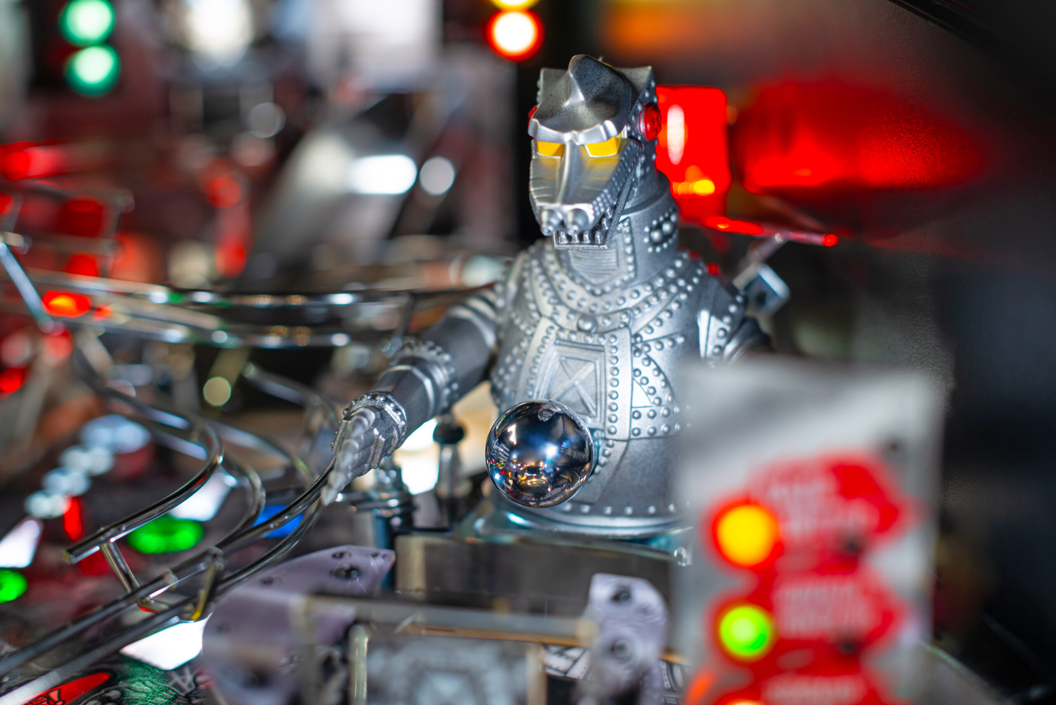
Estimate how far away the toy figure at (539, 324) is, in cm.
37.7
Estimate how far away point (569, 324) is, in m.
0.333
